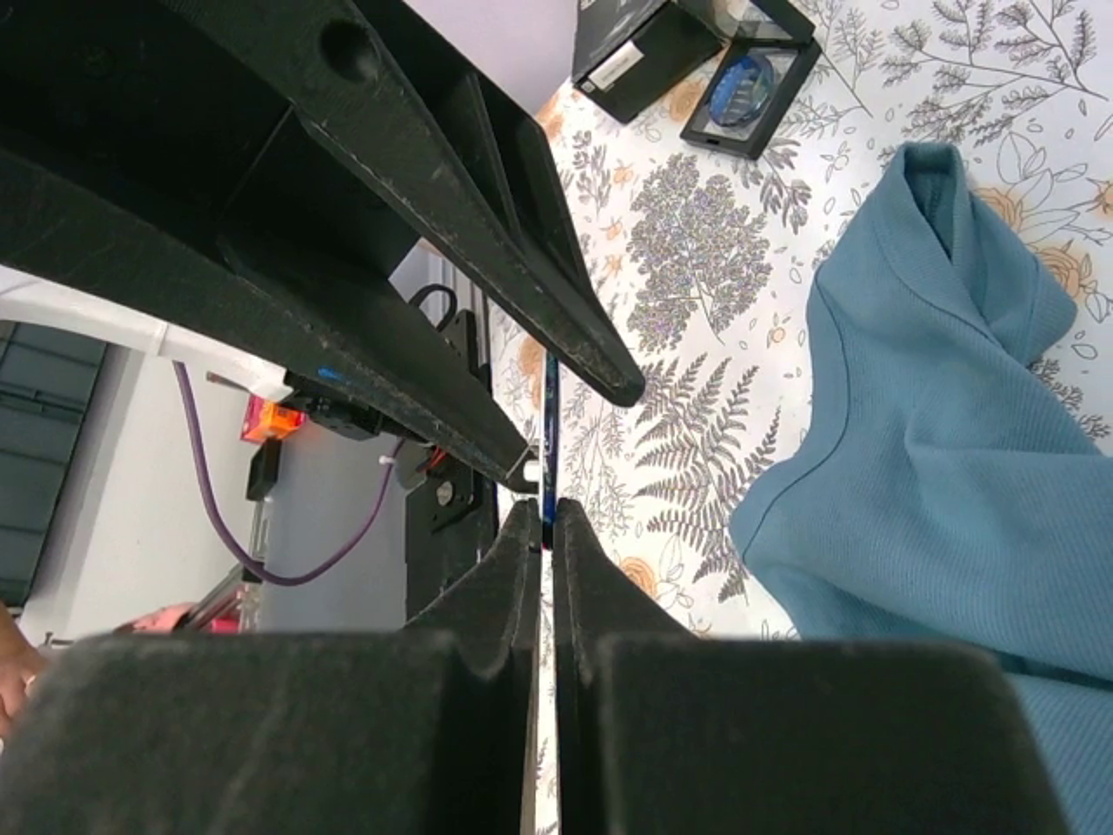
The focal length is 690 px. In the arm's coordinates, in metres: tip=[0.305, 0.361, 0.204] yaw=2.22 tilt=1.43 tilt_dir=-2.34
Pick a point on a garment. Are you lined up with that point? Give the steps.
Garment: at (941, 505)
Where the gripper would land if lowered straight down: (550, 513)
Gap right in the picture ≈ 0.028 m
Gap up in the picture ≈ 0.034 m
Picture right, in the arm's axes = (cos(yaw), sin(yaw)) = (cos(2.22), sin(2.22)) = (-0.605, 0.797)
Picture up, in the arm's axes = (-sin(yaw), cos(yaw)) = (-0.797, -0.605)
Move = gap right × picture right + gap up × picture up = 0.028 × (-0.605, 0.797) + 0.034 × (-0.797, -0.605) = (-0.044, 0.002) m
Goal = tip + move = (0.305, 0.361) + (-0.044, 0.002) = (0.261, 0.363) m
Length of the move = √((-0.044)² + 0.002²) = 0.044 m
Lined up (within 0.02 m)? 0.044 ≥ 0.02, so no
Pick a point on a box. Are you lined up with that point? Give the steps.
Box: at (639, 47)
Where the gripper would land if lowered straight down: (550, 513)
Gap right in the picture ≈ -0.068 m (measured in the arm's xy plane; from this camera angle, the point appears right of the landing spot)
Gap up in the picture ≈ 0.375 m
Picture right, in the arm's axes = (cos(yaw), sin(yaw)) = (cos(2.22), sin(2.22)) = (-0.605, 0.797)
Picture up, in the arm's axes = (-sin(yaw), cos(yaw)) = (-0.797, -0.605)
Move = gap right × picture right + gap up × picture up = -0.068 × (-0.605, 0.797) + 0.375 × (-0.797, -0.605) = (-0.258, -0.281) m
Goal = tip + move = (0.305, 0.361) + (-0.258, -0.281) = (0.047, 0.080) m
Length of the move = √((-0.258)² + (-0.281)²) = 0.381 m
Lined up (within 0.02 m)? 0.381 ≥ 0.02, so no
